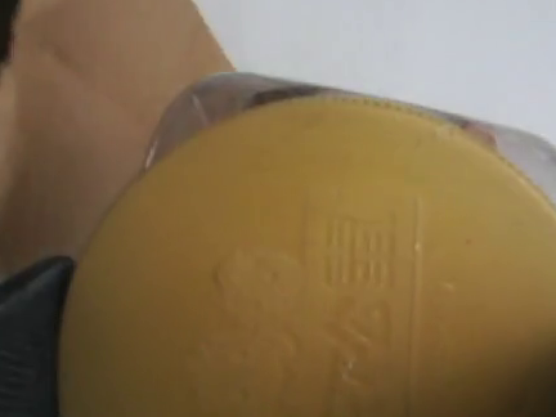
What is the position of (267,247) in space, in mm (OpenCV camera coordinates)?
(-1, 5, 87)

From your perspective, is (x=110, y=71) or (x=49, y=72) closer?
(x=49, y=72)

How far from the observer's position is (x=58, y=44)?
211 mm

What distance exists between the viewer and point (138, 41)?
0.271m

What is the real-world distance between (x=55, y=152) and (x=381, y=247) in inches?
6.48

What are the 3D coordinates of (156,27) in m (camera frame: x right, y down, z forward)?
(-0.055, -0.082, 0.288)

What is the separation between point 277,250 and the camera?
8.7 centimetres

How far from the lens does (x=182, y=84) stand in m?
0.337

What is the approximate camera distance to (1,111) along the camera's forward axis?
0.641 feet

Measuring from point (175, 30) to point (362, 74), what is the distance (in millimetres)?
187

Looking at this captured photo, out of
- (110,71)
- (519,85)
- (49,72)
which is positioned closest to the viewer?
(49,72)

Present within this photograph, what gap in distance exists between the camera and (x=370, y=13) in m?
0.466

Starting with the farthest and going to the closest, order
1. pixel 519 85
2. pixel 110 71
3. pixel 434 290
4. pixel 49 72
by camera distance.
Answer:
pixel 519 85
pixel 110 71
pixel 49 72
pixel 434 290

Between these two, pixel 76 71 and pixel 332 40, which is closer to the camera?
pixel 76 71

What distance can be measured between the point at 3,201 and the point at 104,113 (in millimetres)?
67

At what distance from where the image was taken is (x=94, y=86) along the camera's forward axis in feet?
0.793

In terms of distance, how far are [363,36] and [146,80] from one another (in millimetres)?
227

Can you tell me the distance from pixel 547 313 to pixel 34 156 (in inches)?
6.78

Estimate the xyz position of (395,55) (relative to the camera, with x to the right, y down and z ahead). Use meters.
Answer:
(0.087, -0.113, 0.459)

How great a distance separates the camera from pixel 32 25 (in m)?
0.196

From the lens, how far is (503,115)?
441 mm

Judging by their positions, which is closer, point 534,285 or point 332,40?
point 534,285
